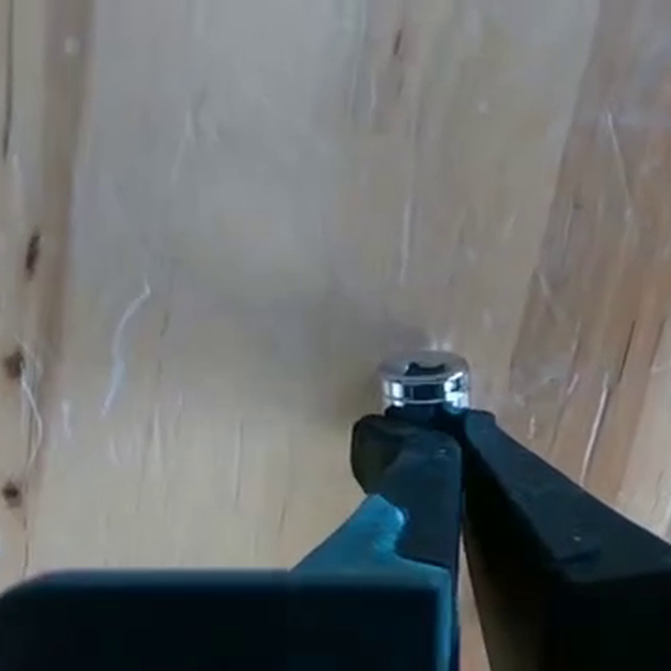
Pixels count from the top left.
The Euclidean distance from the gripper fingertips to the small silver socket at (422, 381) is 14 mm.
